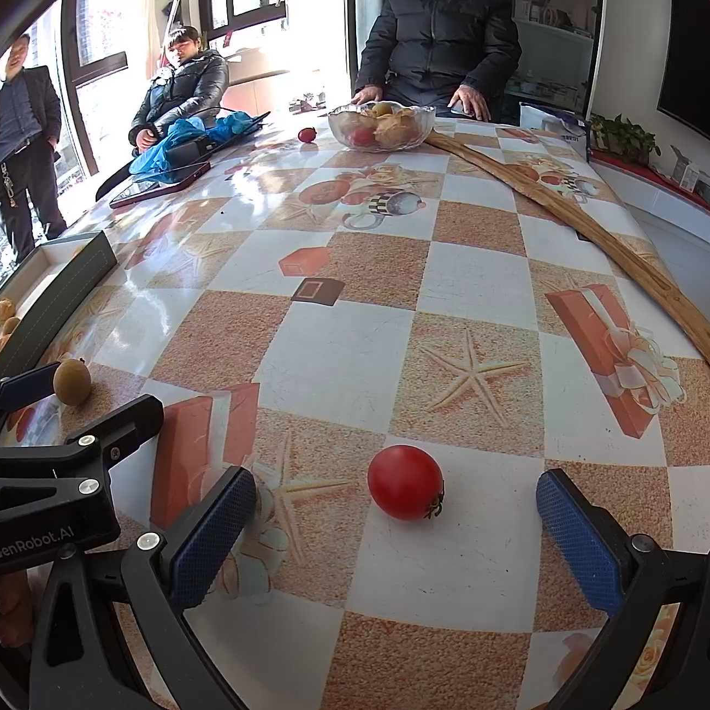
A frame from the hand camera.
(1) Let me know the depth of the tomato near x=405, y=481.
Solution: 3.8 in.
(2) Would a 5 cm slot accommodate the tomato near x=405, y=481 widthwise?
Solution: Yes.
